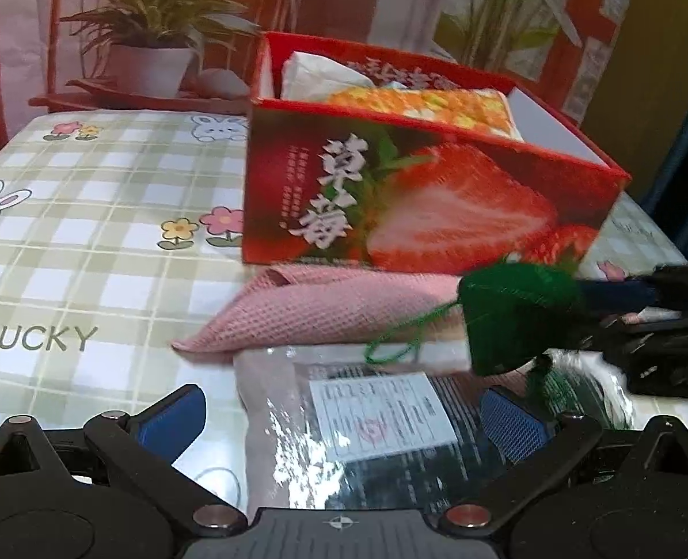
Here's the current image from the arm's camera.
- I'm trying to figure out if the point at (511, 234) or the point at (143, 63) is closer to the camera. Which? Tell me briefly.
- It looks like the point at (511, 234) is nearer.
- Need depth of the point at (219, 109) from the camera. Tell me briefly.
- Roughly 24 inches from the viewpoint.
- Does the camera see the point at (21, 299) from a shorter distance than the point at (633, 4)? (Y/N)
- Y
- Looking at this photo, is the point at (412, 185) or the point at (238, 25) farther from where the picture was taken? Tell me briefly.
- The point at (238, 25), it's more distant.
- How far do you reckon the point at (238, 25) is from the point at (511, 234)? Tell me briefly.
- I'd say 19 inches.
- What's the distance between the point at (633, 4) and the point at (412, 185)? Tell me briefly.
- roughly 23 inches
